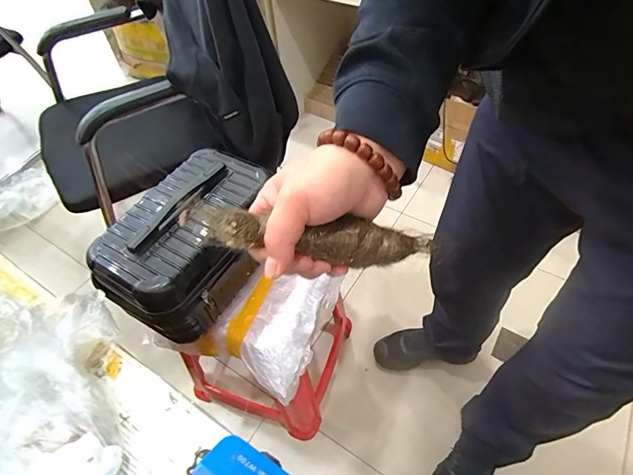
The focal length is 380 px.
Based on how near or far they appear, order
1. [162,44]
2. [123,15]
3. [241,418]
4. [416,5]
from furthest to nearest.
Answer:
[162,44], [123,15], [241,418], [416,5]

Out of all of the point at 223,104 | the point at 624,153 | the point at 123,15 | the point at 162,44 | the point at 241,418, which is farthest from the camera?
the point at 162,44

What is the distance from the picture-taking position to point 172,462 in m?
0.31

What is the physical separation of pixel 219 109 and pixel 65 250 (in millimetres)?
1032

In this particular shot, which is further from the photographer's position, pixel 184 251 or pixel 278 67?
pixel 278 67

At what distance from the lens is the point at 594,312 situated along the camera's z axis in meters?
0.53

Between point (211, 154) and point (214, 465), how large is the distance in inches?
23.52

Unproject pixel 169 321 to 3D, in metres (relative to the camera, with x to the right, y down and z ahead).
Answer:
(-0.231, 0.132, 0.599)

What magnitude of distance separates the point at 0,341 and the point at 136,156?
0.82 m

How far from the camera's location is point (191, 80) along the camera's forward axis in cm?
91.9

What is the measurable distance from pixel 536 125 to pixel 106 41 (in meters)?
2.69

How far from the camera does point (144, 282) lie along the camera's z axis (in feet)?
1.86

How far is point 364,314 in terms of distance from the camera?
1.22 metres

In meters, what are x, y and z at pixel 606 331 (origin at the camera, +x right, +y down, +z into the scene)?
(0.391, 0.127, 0.514)

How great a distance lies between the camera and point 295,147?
78.40 inches

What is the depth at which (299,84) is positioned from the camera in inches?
74.54

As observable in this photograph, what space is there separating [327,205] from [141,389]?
24.7 cm

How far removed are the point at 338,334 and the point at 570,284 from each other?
2.124 ft

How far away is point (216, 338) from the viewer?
2.378 feet

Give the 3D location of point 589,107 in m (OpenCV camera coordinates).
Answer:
(0.263, -0.125, 0.369)

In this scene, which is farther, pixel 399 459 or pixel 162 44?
pixel 162 44

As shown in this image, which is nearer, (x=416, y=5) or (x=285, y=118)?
(x=416, y=5)

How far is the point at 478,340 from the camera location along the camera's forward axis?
983mm
